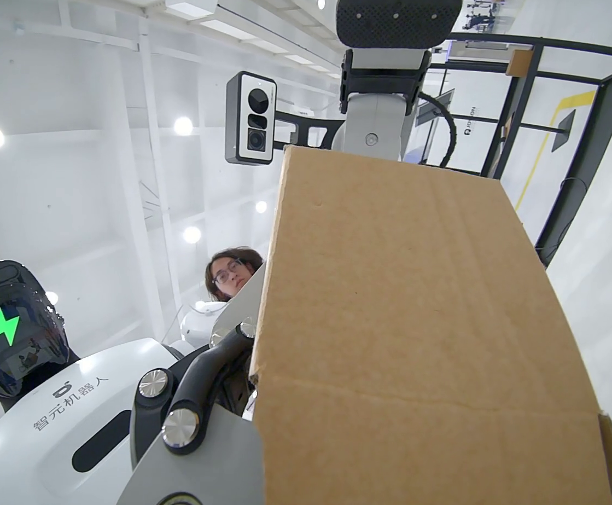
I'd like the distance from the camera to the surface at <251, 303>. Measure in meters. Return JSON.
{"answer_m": 0.100}
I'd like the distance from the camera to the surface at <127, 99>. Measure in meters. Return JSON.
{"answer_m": 2.971}
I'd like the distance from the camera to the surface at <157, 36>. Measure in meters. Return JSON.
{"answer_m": 3.069}
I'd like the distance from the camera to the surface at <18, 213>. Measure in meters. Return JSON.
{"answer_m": 2.354}
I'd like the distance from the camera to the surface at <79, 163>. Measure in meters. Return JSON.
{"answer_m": 2.723}
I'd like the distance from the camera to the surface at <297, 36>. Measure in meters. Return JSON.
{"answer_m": 4.418}
